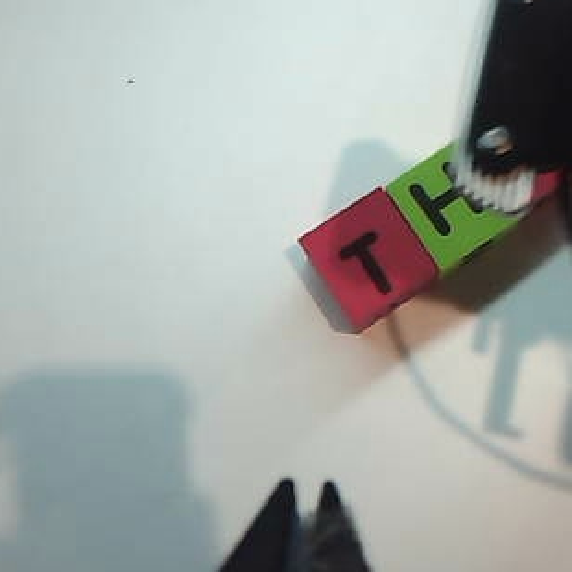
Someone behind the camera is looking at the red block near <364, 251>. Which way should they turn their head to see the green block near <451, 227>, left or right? right
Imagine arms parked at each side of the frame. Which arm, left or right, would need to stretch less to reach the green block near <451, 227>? right
